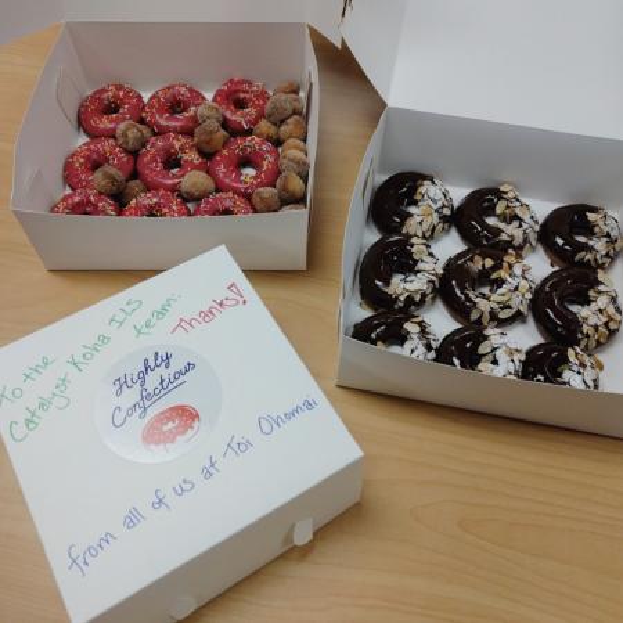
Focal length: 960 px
Q: is the donut at column 494, row 281 over 4 centimetres wide
A: Yes.
Q: How far does the camera sit from the donut at column 494, row 281?
A: 95.8 centimetres.
Q: Along the viewing direction, how far away is the pink iced donut at column 169, row 161?
A: 105.4 centimetres.
Q: What's the distance between the pink iced donut at column 169, row 161 and the donut at column 494, row 281?
A: 37.9 centimetres.
